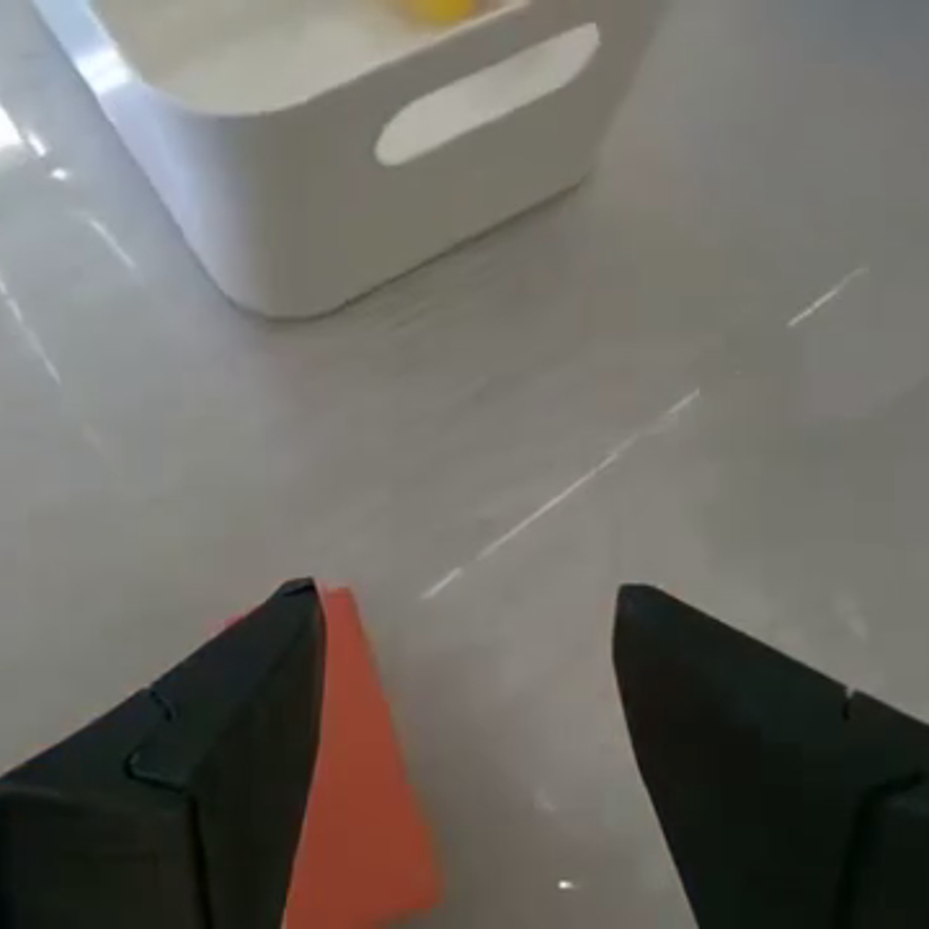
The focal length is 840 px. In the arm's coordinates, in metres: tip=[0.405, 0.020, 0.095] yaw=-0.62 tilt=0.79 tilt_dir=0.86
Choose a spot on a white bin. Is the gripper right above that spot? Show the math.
White bin: at (329, 171)
Going straight down, the gripper lands at: (404, 721)
Offset right in the picture ≈ -0.023 m
Offset up in the picture ≈ 0.104 m
Picture right, in the arm's axes = (cos(yaw), sin(yaw)) = (cos(-0.62), sin(-0.62)) = (0.814, -0.581)
Picture up, in the arm's axes = (-sin(yaw), cos(yaw)) = (0.581, 0.814)
Move = offset right × picture right + offset up × picture up = -0.023 × (0.814, -0.581) + 0.104 × (0.581, 0.814) = (0.042, 0.098) m
New position = tip + move = (0.405, 0.020) + (0.042, 0.098) = (0.447, 0.118) m
Distance to move = √(0.042² + 0.098²) = 0.107 m
Lined up (within 0.02 m)? 0.107 ≥ 0.02, so no
